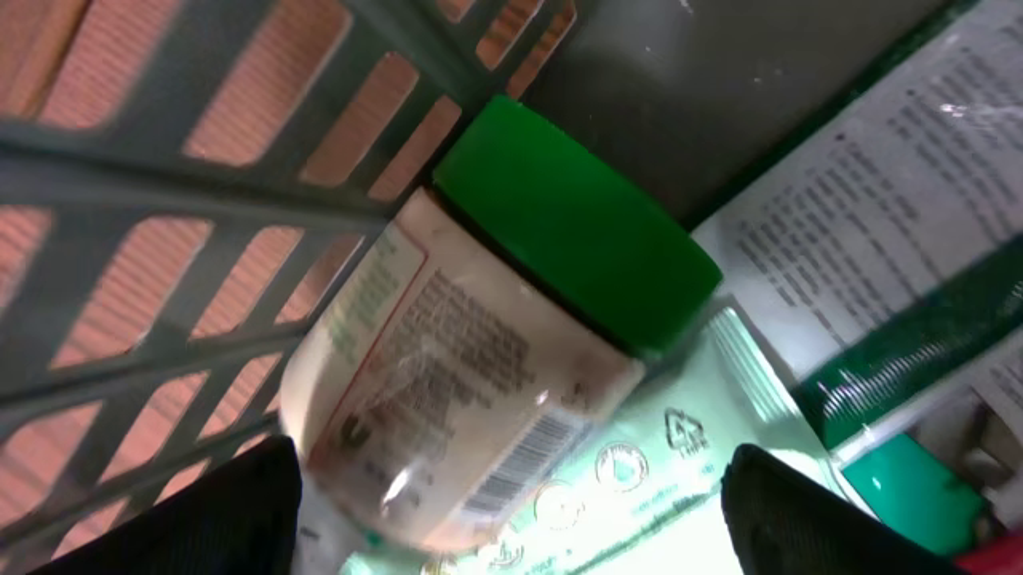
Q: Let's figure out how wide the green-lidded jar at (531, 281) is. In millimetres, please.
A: 56mm
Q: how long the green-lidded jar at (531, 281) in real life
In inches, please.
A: 3.2in
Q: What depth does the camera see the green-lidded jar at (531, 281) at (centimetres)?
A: 9.4cm
